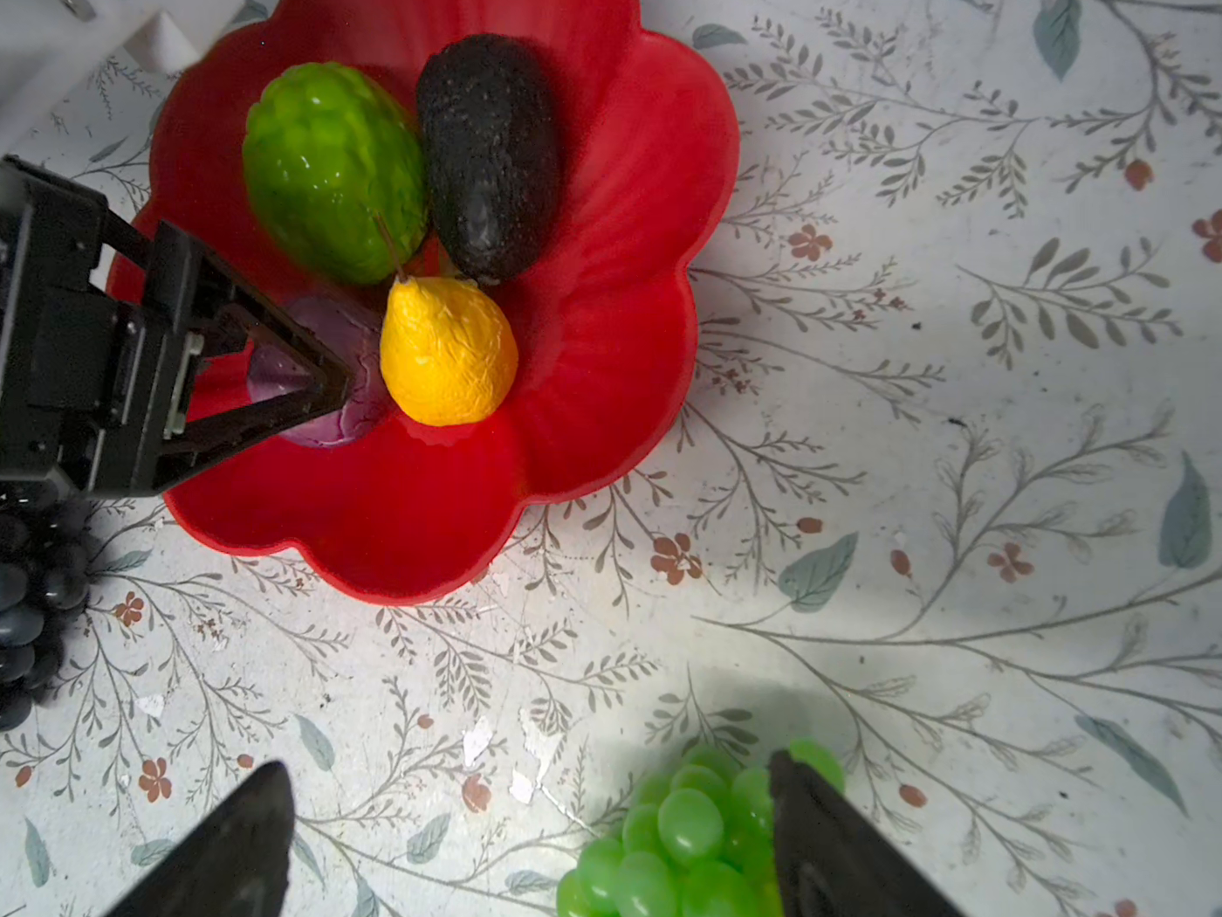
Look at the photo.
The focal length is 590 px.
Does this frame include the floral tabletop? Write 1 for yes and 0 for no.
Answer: 1
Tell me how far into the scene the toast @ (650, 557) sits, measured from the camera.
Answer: not found
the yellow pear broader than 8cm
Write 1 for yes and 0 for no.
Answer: 0
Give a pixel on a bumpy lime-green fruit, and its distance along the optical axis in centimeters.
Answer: (332, 167), 21.2cm
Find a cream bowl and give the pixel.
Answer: can't see any cream bowl
